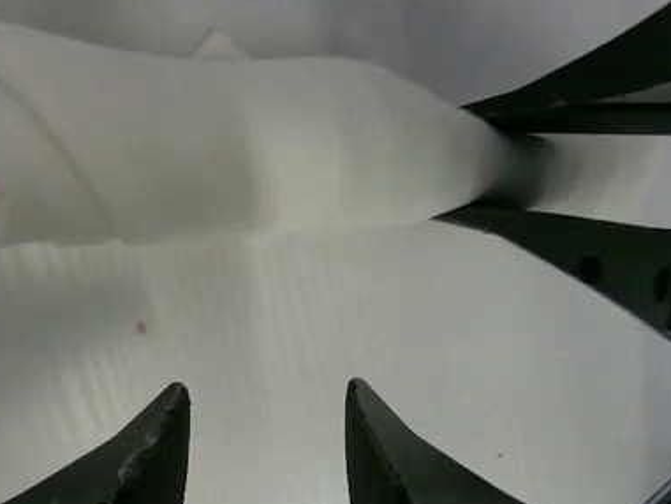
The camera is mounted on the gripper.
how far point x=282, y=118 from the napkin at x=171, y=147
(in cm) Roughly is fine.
3 cm
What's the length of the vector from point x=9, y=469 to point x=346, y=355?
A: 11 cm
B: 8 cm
A: 11 cm
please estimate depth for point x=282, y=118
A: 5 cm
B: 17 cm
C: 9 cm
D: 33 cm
B: 17 cm
